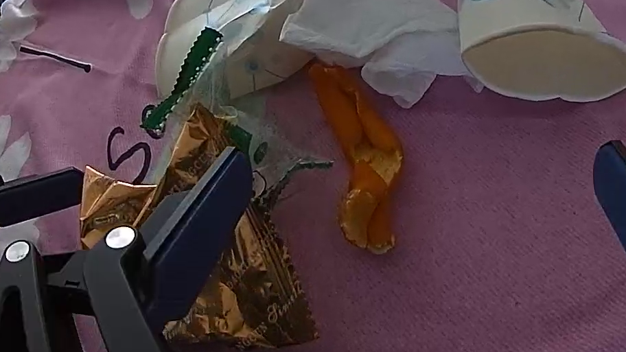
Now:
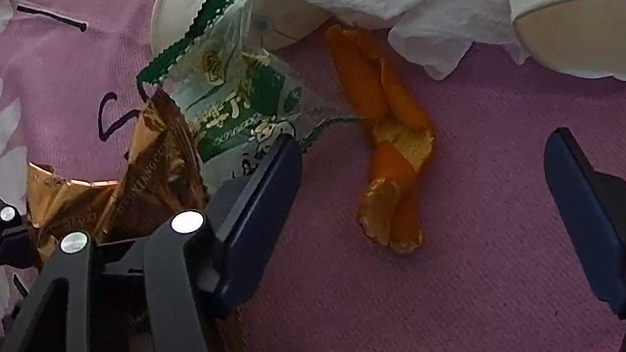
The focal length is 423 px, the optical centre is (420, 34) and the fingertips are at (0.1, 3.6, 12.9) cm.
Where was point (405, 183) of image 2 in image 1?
[378, 194]
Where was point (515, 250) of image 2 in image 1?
[477, 250]
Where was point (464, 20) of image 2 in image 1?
[425, 56]
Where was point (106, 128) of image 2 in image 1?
[115, 159]
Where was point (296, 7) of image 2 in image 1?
[282, 50]
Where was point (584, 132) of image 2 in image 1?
[536, 148]
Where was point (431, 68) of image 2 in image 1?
[399, 98]
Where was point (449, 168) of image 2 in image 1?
[417, 181]
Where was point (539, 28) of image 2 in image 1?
[485, 60]
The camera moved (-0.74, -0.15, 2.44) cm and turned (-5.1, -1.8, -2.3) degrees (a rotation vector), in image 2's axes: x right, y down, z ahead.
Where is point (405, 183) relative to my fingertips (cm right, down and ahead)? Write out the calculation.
Match in image 1: (378, 194)
Lens distortion: too large to triangulate
Depth ≈ 11.4 cm
Right of the camera ≈ -0.4 cm
Down from the camera ≈ 4.2 cm
Offset = (right, down, depth) - fingertips = (-0.4, 4.2, 11.4) - (0.1, 3.6, 12.9) = (-0.5, 0.6, -1.5) cm
Would closing now pinch that exact spot? yes
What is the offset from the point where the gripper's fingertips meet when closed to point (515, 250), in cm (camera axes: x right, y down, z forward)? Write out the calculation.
Match in image 1: (477, 250)
Lens distortion: noticeable, but triangulation still works here
With the camera's turn undone = (477, 250) rotated by (5.1, 1.8, 2.3) degrees = (480, 208)
Disparity in y = 208 - 250 = -42 px
Pixels from centre = 208 - 34 = 174 px
Depth = (focal length · move down - pixels from centre · move ahead) / disparity = (423 · (-0.15) - 174 · 2.44) / (-42) = (-63.45 - 424.56) / (-42) = -488.01 / (-42) = 11.6 cm
Right of the camera ≈ 2.9 cm
Down from the camera ≈ 6.7 cm
Offset = (right, down, depth) - fingertips = (2.9, 6.7, 11.6) - (0.1, 3.6, 12.9) = (2.8, 3.1, -1.3) cm
Would closing now pinch that exact spot? no
